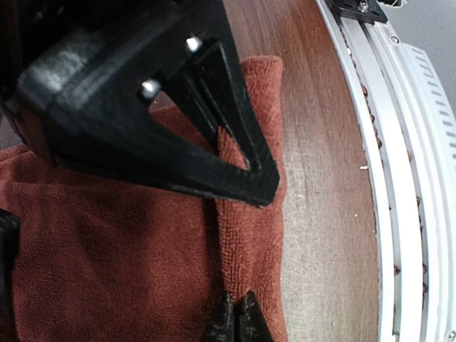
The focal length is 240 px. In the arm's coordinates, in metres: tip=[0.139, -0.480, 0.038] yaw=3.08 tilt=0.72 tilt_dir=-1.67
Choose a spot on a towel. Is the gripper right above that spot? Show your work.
Towel: at (122, 261)
Where the gripper would land: (234, 290)
Offset right in the picture ≈ -0.056 m
Offset up in the picture ≈ 0.015 m
Picture right, in the arm's axes = (cos(yaw), sin(yaw)) = (cos(3.08), sin(3.08)) = (-0.998, 0.062)
Picture up, in the arm's axes = (-sin(yaw), cos(yaw)) = (-0.062, -0.998)
Move = offset right × picture right + offset up × picture up = -0.056 × (-0.998, 0.062) + 0.015 × (-0.062, -0.998) = (0.055, -0.018) m
Goal = tip + move = (0.139, -0.480) + (0.055, -0.018) = (0.194, -0.498) m
Length of the move = √(0.055² + (-0.018)²) = 0.058 m
Lined up (within 0.02 m)? 0.058 ≥ 0.02, so no
